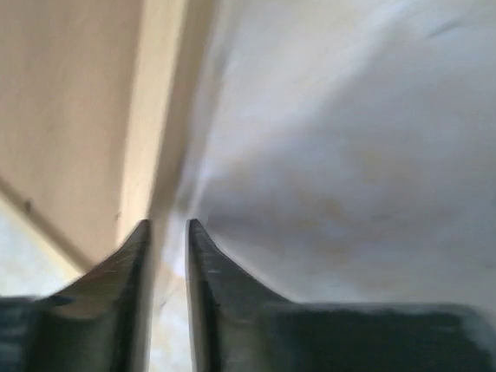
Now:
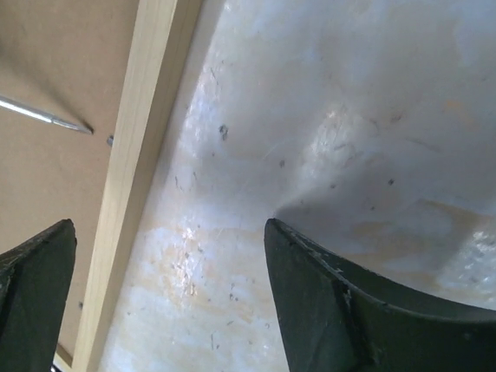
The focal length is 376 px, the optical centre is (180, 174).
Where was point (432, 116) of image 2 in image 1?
out of view
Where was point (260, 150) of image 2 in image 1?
out of view
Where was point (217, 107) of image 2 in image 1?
out of view
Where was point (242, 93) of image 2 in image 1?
out of view
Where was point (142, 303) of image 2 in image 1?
out of view
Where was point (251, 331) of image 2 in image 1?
out of view
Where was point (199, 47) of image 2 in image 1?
out of view
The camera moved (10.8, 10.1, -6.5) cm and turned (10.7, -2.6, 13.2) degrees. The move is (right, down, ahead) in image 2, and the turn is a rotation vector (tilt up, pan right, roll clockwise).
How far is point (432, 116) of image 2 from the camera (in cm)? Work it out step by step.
Same point in image 1: out of view, so can't triangulate
Depth by eye ≈ 10.5 cm
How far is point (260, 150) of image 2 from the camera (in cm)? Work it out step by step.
Same point in image 1: out of view, so can't triangulate
Depth by eye ≈ 14.1 cm
